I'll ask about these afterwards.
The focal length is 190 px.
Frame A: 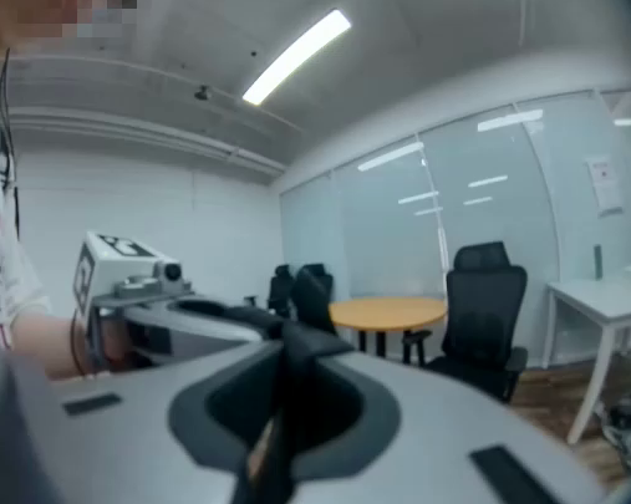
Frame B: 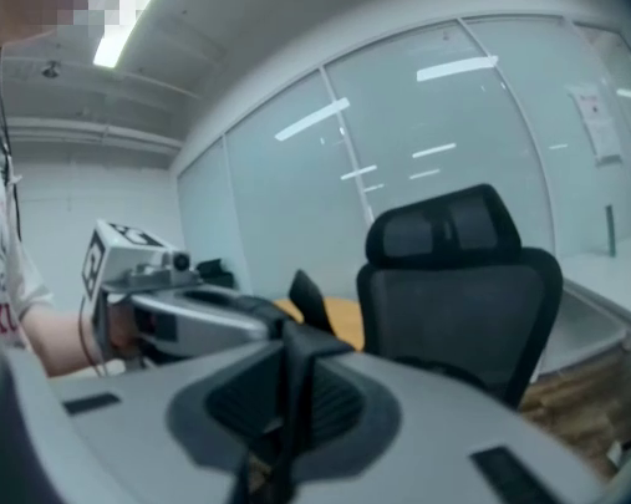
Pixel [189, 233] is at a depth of 6.3 ft.
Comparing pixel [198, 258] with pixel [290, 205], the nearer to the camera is pixel [290, 205].
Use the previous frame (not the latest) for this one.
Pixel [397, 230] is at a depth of 6.1 ft.
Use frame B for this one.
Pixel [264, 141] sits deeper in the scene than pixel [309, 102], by 0.6 ft.
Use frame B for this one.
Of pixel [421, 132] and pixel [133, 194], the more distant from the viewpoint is pixel [133, 194].
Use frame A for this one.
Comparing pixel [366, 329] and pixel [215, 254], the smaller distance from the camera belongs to pixel [366, 329].
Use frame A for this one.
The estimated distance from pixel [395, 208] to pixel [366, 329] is 4.3 ft.
